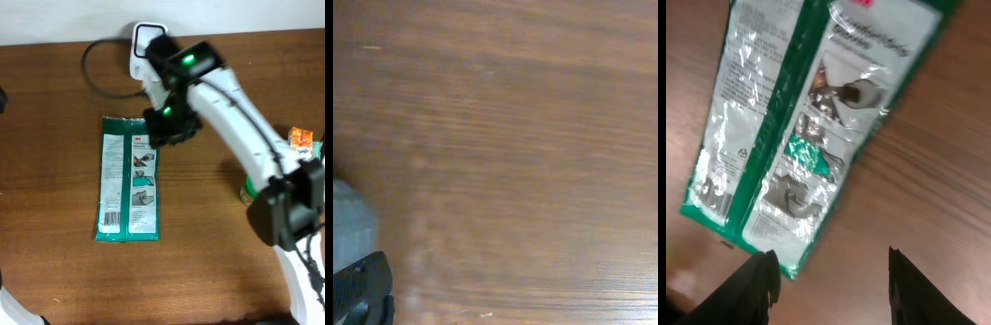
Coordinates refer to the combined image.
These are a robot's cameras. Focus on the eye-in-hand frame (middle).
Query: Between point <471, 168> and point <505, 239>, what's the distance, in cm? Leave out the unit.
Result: 8.4
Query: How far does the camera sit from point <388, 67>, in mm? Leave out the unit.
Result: 339
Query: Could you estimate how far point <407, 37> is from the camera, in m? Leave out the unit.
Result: 0.340
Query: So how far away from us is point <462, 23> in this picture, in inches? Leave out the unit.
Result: 13.2
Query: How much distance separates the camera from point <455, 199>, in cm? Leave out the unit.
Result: 32.0
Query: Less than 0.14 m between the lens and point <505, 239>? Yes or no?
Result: No.
